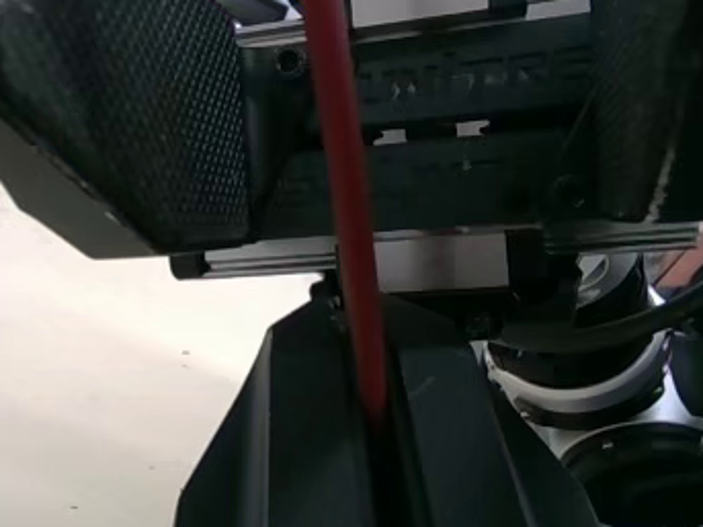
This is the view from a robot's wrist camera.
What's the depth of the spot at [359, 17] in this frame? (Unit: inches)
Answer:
4.5 inches.
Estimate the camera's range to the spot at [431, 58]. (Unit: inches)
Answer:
4.4 inches.
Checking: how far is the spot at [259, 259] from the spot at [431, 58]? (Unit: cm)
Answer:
3.7 centimeters.
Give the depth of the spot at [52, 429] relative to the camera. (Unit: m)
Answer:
0.312 meters.
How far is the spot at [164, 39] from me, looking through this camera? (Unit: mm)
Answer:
75 millimeters.
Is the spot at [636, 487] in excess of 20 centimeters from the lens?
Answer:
Yep.
